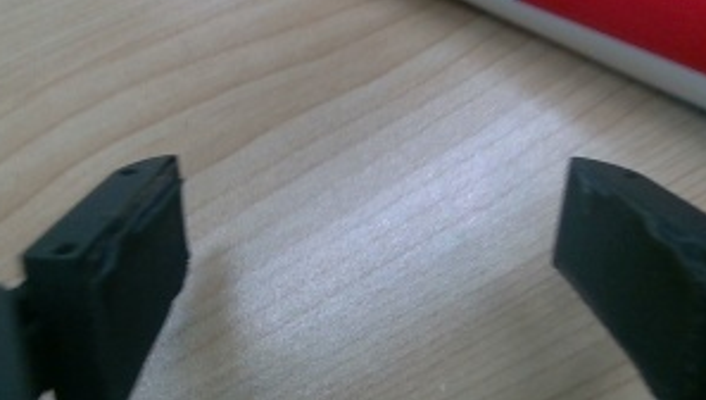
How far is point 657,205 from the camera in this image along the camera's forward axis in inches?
3.20

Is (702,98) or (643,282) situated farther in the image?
(702,98)

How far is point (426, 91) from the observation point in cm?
13.9

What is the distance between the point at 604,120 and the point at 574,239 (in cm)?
5.6

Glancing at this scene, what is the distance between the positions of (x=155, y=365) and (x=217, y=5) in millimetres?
100

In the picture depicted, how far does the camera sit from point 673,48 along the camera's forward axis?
0.123 metres

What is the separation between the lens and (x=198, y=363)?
110 mm

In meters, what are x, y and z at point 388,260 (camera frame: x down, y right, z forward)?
(0.014, 0.008, 0.120)

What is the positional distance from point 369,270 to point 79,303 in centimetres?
6.6

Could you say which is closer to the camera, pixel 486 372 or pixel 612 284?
pixel 612 284

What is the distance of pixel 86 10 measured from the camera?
14.7 cm

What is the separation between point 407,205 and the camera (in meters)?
0.126

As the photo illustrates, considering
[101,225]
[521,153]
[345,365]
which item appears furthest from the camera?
[521,153]

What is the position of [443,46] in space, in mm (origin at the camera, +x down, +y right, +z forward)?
(-43, 25, 146)

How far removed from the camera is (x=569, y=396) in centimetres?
11.0

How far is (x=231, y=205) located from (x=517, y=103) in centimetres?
7.9

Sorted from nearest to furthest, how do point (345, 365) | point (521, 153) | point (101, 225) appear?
point (101, 225)
point (345, 365)
point (521, 153)

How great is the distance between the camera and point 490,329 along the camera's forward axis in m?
0.115

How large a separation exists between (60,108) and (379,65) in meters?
0.086

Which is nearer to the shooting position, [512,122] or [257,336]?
[257,336]

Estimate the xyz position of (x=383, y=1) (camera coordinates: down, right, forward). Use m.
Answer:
(-0.058, 0.009, 0.151)

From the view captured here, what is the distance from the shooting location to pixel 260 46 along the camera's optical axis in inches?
5.64
